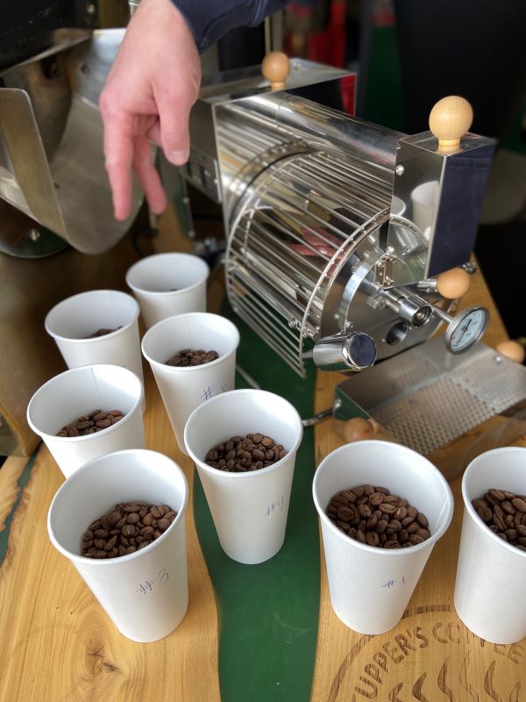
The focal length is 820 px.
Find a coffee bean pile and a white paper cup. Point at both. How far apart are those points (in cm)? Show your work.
Coffee bean pile: pixel (378, 518), depth ≈ 58.0 cm
White paper cup: pixel (137, 573), depth ≈ 52.0 cm
Offset in the image plane ≈ 16.4 cm
Depth offset = 58.0 - 52.0 = 6.0 cm
Distance = √(offset in the image plane² + depth offset²) = √(16.4² + 6.0²) = 17.5 cm
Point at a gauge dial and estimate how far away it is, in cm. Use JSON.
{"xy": [465, 329], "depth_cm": 62.6}
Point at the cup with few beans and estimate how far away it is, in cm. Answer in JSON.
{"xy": [88, 414], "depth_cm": 69.6}
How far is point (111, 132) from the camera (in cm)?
66.3
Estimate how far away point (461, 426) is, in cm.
73.0
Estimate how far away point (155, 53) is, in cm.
63.2
